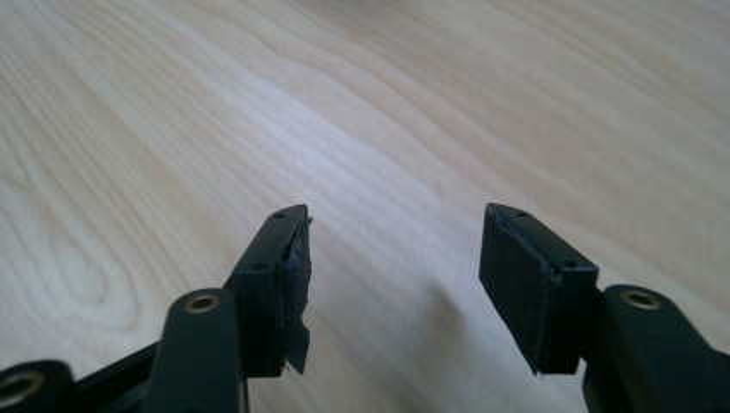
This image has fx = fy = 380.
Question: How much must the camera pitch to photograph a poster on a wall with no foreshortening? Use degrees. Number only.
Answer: 62

